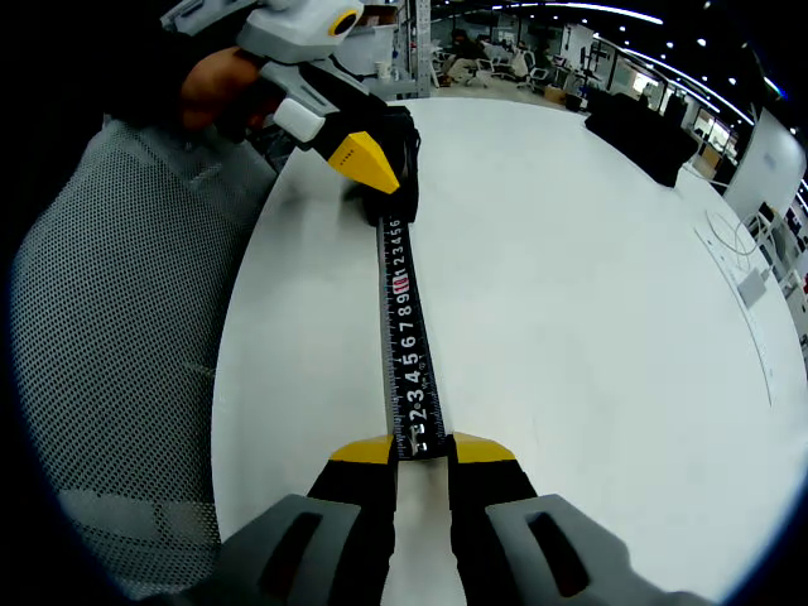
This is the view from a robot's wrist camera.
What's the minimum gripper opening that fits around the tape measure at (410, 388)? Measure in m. Probably around 0.024 m.
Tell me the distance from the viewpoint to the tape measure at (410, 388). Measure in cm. Somewhere near 12.8 cm.
